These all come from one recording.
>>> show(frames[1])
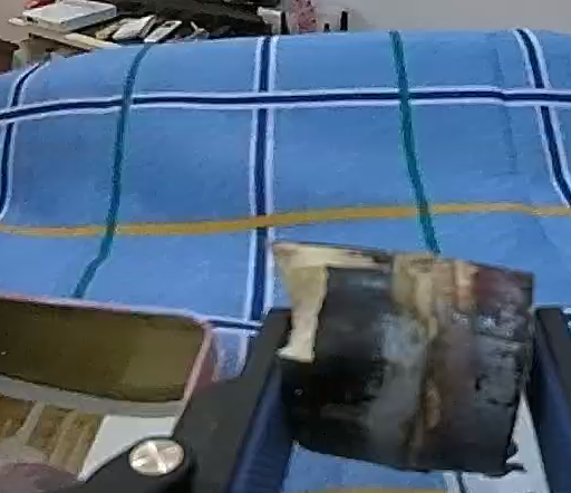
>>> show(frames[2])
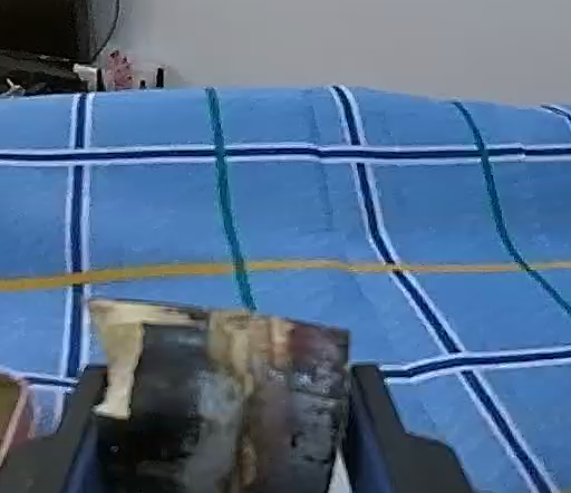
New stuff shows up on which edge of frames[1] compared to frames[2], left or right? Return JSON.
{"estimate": "left"}
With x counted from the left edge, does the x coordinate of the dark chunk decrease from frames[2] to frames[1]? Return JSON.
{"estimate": "no"}
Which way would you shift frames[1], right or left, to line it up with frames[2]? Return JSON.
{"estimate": "left"}
